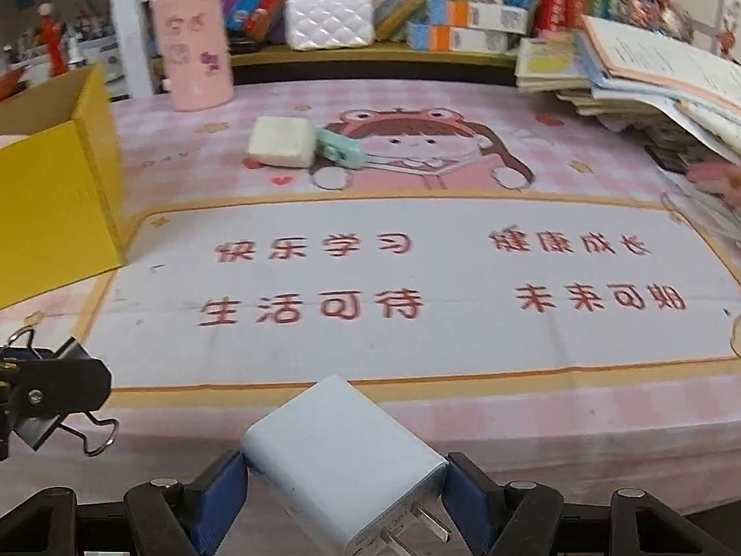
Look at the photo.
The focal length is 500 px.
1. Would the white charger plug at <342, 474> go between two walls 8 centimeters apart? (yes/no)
yes
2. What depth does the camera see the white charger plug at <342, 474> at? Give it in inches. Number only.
4.9
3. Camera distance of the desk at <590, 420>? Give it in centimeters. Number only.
23.3
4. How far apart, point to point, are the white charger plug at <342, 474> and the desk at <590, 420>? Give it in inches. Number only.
6.7
